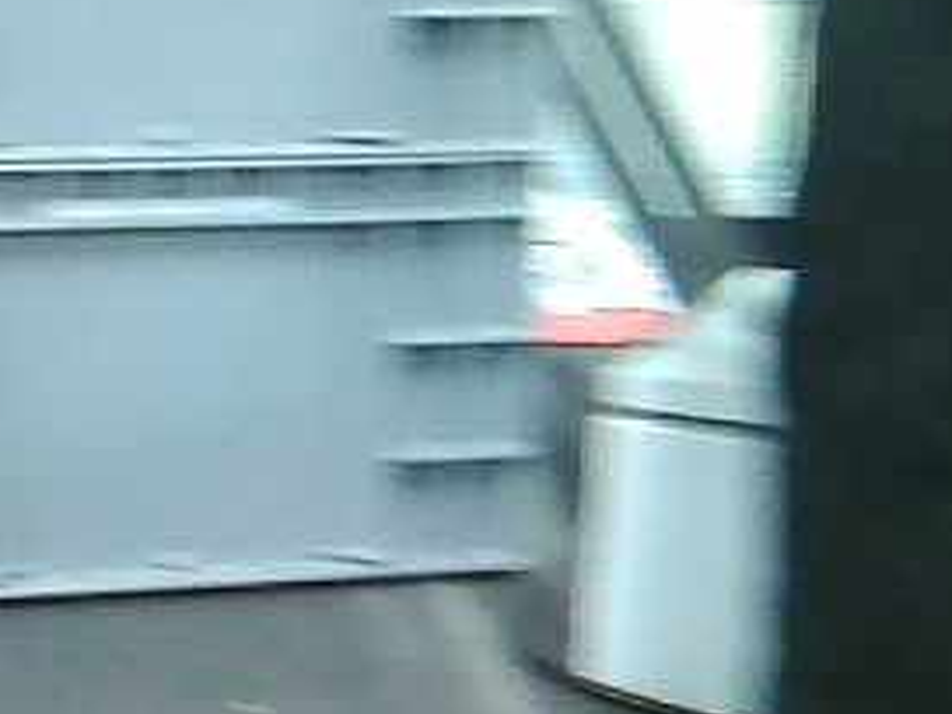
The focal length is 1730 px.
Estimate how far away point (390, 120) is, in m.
0.85
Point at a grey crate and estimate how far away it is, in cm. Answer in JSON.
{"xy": [138, 376], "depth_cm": 87.3}
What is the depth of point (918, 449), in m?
0.53
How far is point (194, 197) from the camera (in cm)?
84.3
